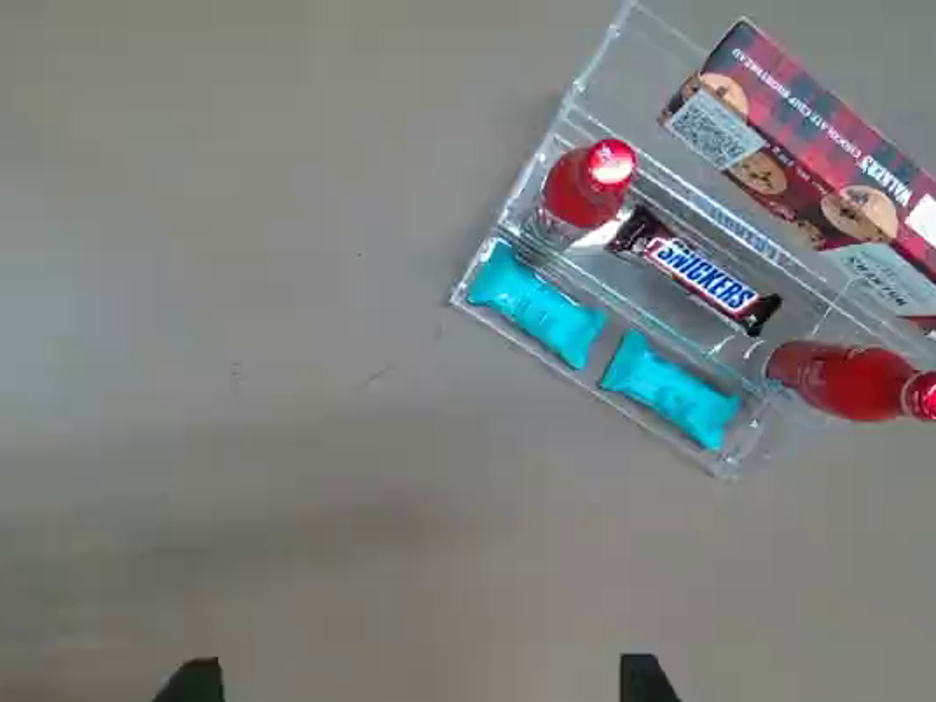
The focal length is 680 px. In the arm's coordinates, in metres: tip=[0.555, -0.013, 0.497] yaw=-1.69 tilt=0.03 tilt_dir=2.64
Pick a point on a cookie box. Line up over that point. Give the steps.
Cookie box: pixel (856, 175)
Spot straight below the gripper: (463, 405)
Gap right in the picture: about 0.231 m
Gap up in the picture: about 0.158 m
Picture right, in the arm's axes = (cos(yaw), sin(yaw)) = (cos(-1.69), sin(-1.69)) = (-0.119, -0.993)
Picture up, in the arm's axes = (-sin(yaw), cos(yaw)) = (0.993, -0.119)
Move = gap right * picture right + gap up * picture up = 0.231 * (-0.119, -0.993) + 0.158 * (0.993, -0.119) = (0.129, -0.248) m
Goal = tip + move = (0.555, -0.013) + (0.129, -0.248) = (0.684, -0.261) m
Distance to move = sqrt(0.129^2 + (-0.248)^2) = 0.280 m
Lined up already (within 0.02 m)? 0.280 >= 0.02, so no
